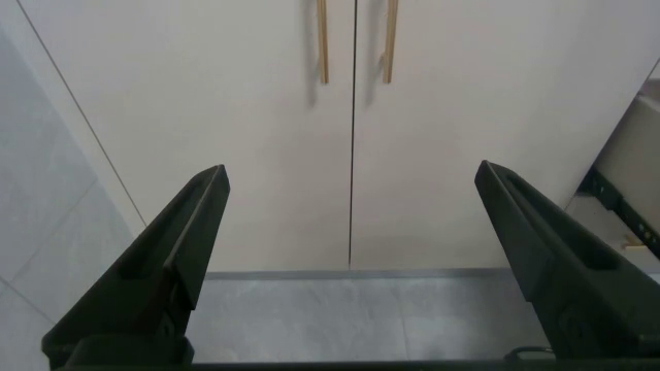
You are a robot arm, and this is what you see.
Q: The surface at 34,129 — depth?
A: About 18.1 inches.
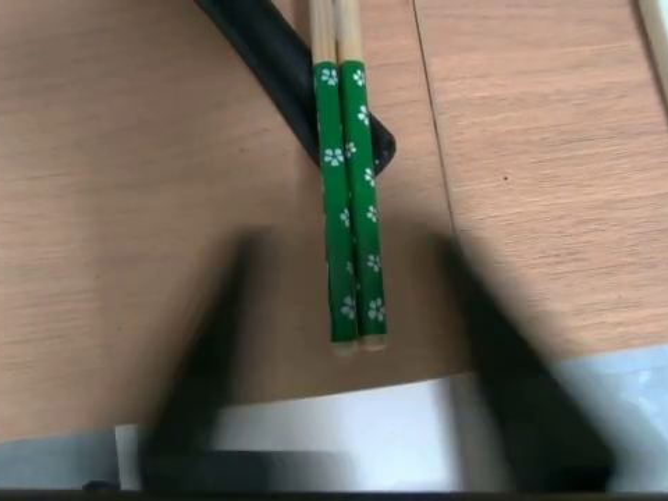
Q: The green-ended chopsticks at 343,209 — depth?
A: About 5.1 inches.
